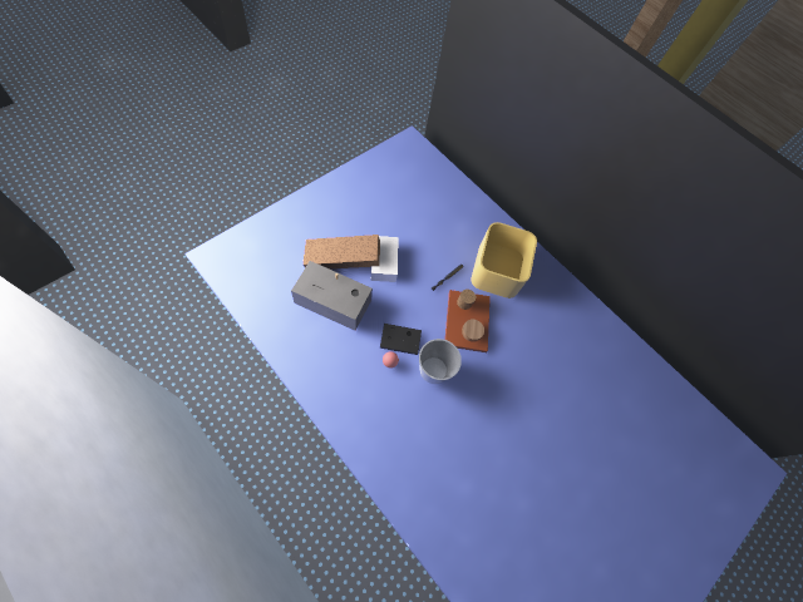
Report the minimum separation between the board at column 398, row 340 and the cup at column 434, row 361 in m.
0.015
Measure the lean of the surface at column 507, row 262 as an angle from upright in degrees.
90
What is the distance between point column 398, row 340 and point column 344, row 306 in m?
0.137
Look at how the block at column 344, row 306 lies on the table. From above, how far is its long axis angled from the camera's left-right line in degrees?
24
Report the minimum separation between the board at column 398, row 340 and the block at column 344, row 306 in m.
0.049
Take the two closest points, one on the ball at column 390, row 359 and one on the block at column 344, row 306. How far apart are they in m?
0.084
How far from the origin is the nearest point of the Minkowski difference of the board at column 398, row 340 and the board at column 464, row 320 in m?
0.053
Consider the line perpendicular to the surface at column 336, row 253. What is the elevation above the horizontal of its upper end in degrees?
76
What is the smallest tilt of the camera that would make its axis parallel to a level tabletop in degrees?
64
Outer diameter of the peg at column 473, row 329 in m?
0.047
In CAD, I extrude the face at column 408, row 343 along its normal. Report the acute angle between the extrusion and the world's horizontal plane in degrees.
89
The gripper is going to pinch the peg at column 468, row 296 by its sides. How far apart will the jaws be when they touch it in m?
0.034
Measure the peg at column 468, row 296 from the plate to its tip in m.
0.034
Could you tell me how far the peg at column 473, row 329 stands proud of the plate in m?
0.015
